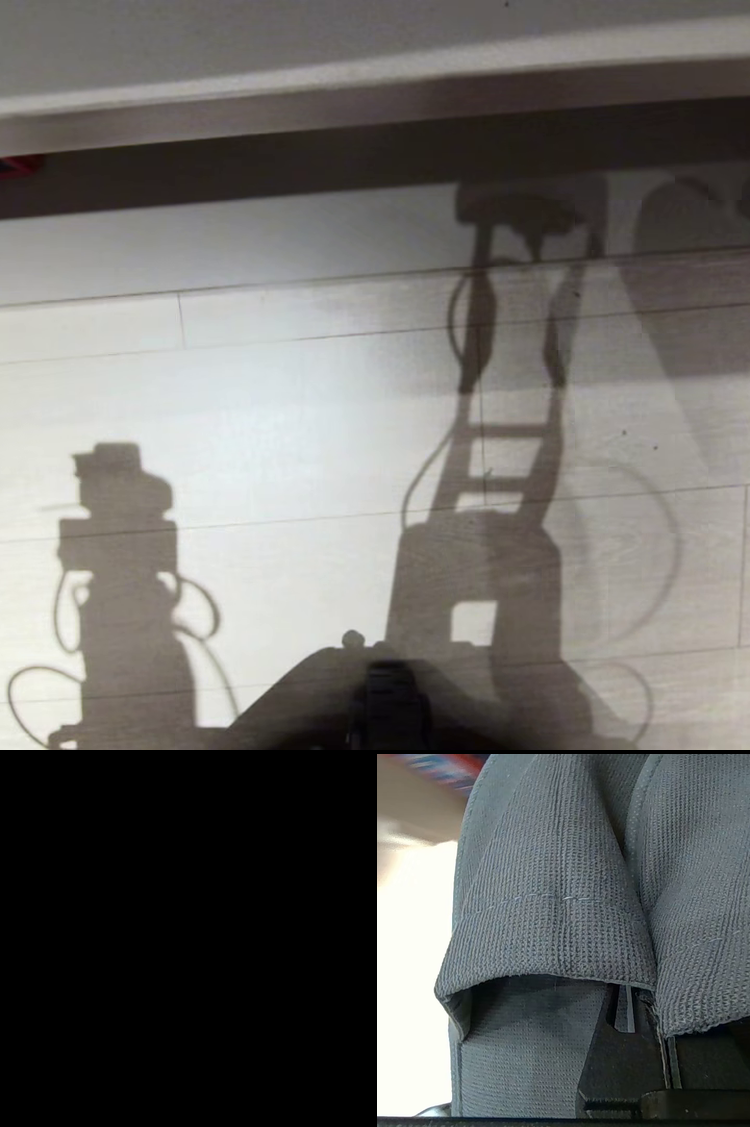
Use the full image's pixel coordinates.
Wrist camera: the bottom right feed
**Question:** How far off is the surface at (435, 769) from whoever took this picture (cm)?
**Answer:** approximately 67.6 centimetres

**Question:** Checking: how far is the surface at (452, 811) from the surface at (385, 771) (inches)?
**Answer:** approximately 5.1 inches

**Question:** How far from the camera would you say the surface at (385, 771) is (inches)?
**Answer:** approximately 25.5 inches

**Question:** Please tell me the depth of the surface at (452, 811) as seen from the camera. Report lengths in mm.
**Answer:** approximately 742 millimetres

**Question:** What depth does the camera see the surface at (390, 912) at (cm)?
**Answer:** approximately 115.9 centimetres

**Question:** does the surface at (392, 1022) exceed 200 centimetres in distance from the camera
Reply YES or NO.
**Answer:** NO

